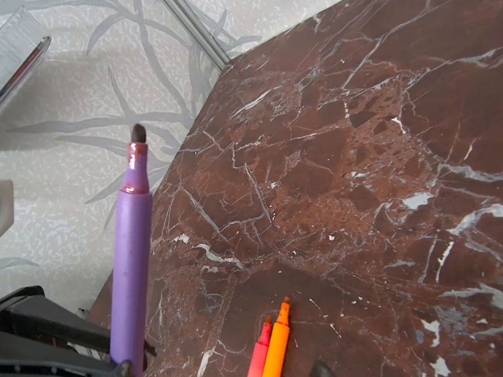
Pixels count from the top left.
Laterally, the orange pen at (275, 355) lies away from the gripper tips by 55 mm to the right.
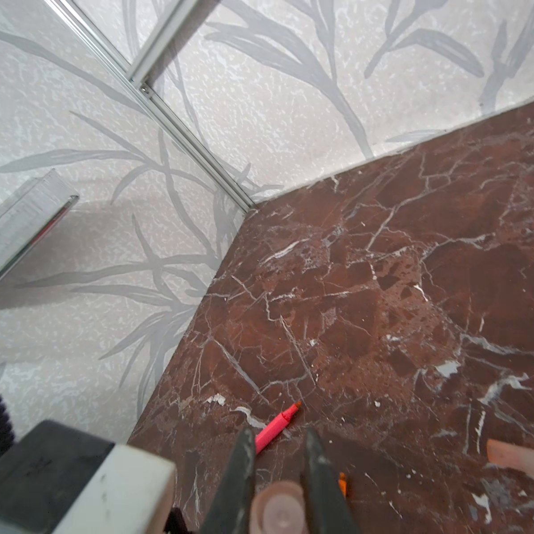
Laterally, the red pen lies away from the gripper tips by 12 mm to the right.
